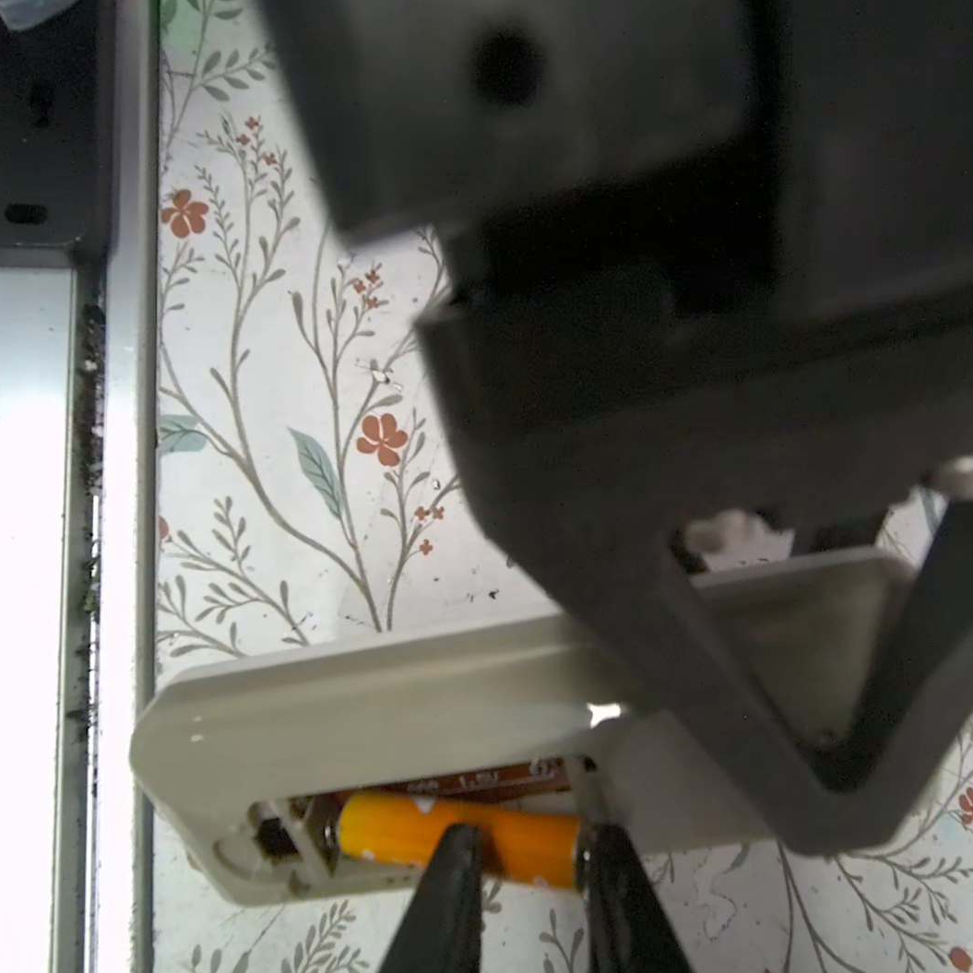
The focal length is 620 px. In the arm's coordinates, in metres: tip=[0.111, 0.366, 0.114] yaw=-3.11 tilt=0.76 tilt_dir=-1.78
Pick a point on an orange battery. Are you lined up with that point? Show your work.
Orange battery: pixel (520, 837)
Where the gripper would land if lowered straight down: (527, 860)
Error right in the image: about -0.001 m
Error up in the image: about 0.002 m
Image right, in the arm's axes = (cos(yaw), sin(yaw)) = (cos(-3.11), sin(-3.11)) = (-1.000, -0.032)
Image up, in the arm's axes = (-sin(yaw), cos(yaw)) = (0.032, -1.000)
Move = error right * image right + error up * image up = -0.001 * (-1.000, -0.032) + 0.002 * (0.032, -1.000) = (0.001, -0.002) m
New position = tip + move = (0.111, 0.366) + (0.001, -0.002) = (0.112, 0.364) m
Distance to move = sqrt(0.001^2 + (-0.002)^2) = 0.002 m
Lined up (within 0.02 m)? 0.002 < 0.02, so yes
